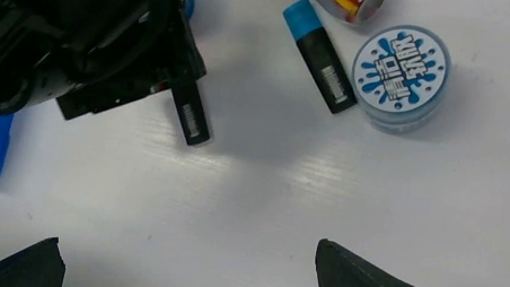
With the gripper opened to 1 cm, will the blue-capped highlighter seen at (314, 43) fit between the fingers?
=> Nope
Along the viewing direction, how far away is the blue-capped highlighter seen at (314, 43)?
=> Around 38.1 cm
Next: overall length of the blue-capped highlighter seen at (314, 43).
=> Around 10.5 cm
